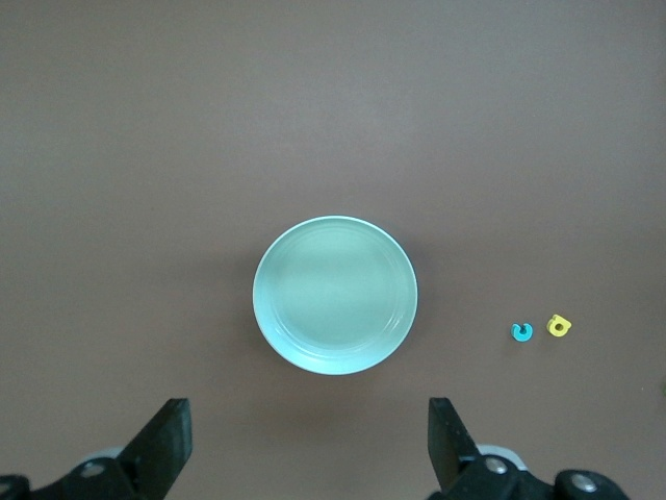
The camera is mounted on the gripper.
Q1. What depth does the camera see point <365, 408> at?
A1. 0.540 m

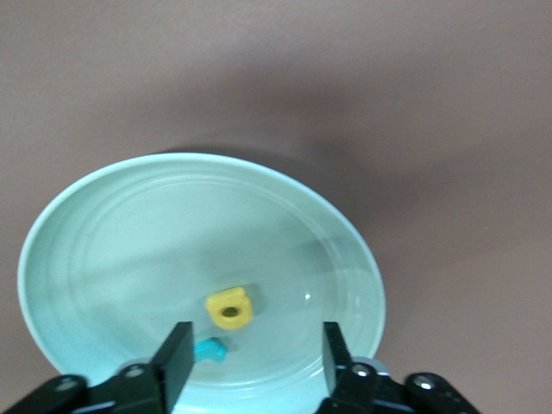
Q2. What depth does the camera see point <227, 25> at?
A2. 0.146 m

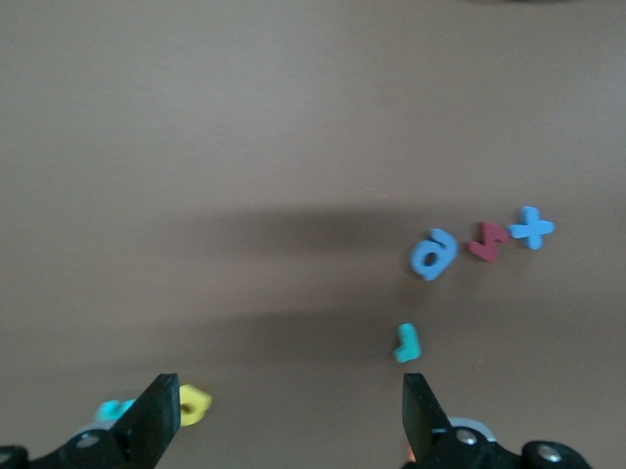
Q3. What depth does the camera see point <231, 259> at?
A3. 0.259 m

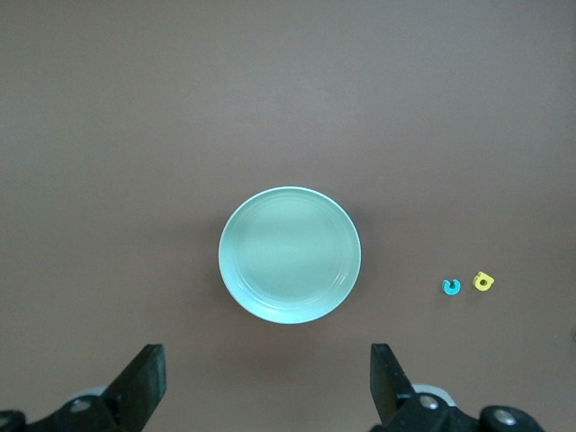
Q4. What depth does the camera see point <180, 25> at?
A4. 0.454 m

